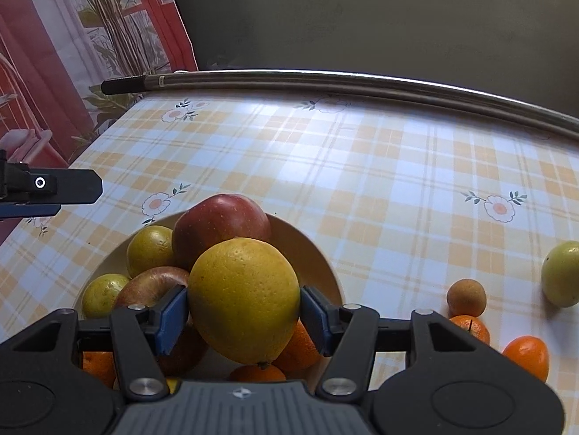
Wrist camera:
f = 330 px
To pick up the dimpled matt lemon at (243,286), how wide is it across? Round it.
4 cm
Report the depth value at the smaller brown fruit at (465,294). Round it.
16 cm
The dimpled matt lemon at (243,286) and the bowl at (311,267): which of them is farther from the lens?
The bowl
